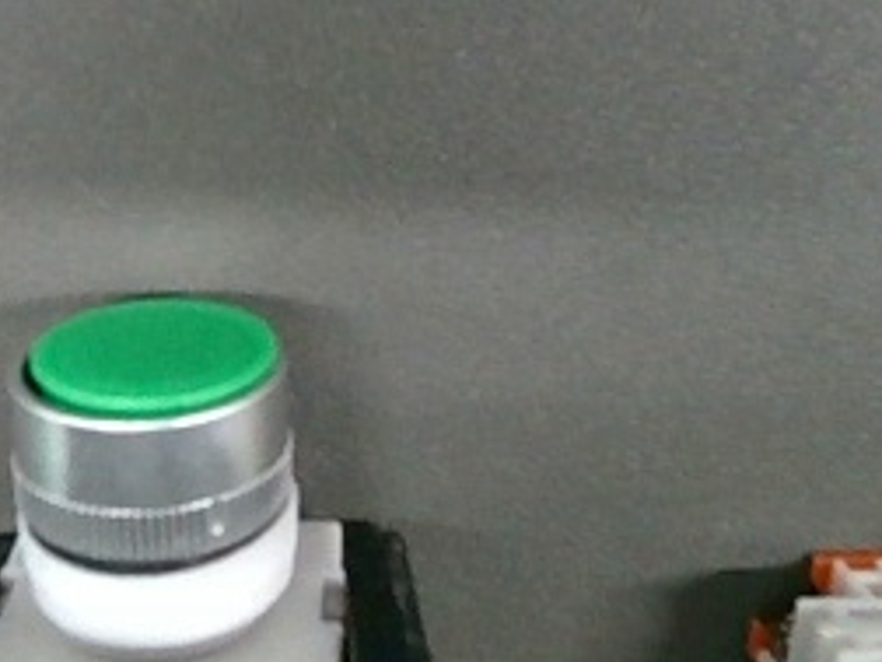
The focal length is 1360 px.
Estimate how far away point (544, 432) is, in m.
0.157
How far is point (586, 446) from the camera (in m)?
0.158
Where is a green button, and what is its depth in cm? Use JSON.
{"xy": [148, 359], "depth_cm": 13.6}
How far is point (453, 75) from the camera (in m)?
0.145
